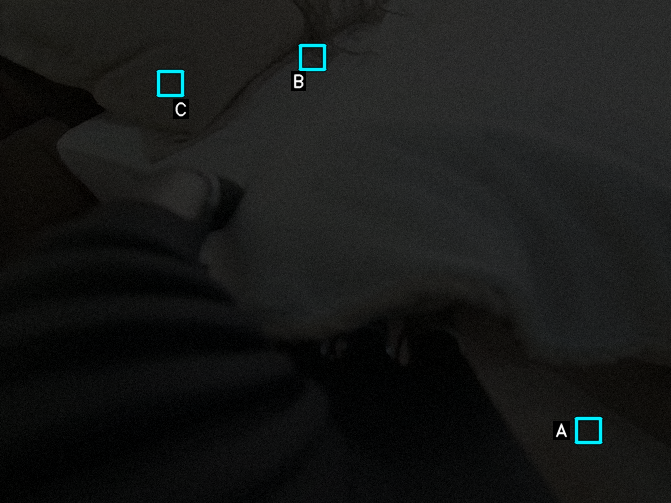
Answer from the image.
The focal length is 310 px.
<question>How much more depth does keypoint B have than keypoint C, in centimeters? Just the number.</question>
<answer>25.5</answer>
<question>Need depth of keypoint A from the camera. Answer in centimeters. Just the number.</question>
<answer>27.4</answer>
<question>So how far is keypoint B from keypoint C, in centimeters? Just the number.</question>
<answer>41.4</answer>
